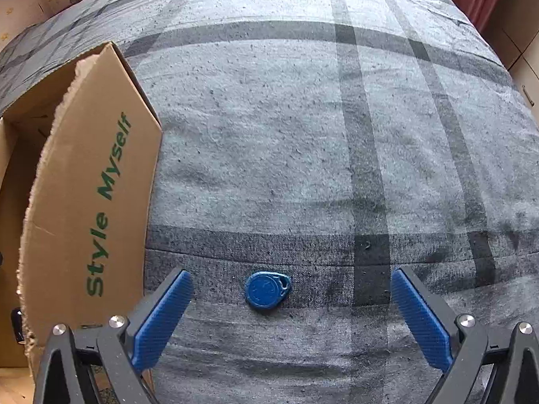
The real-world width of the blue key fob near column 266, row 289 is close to 3 centimetres.
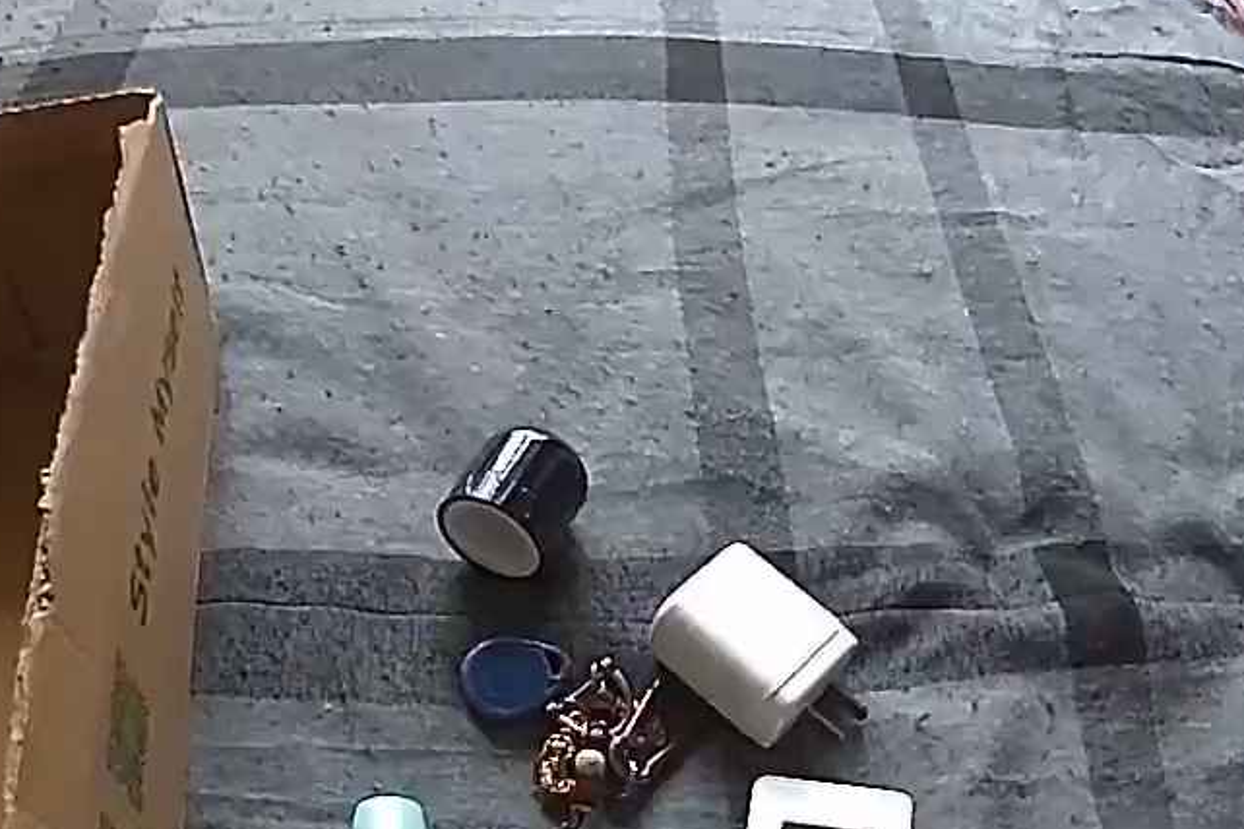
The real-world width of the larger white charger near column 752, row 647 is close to 4 centimetres.
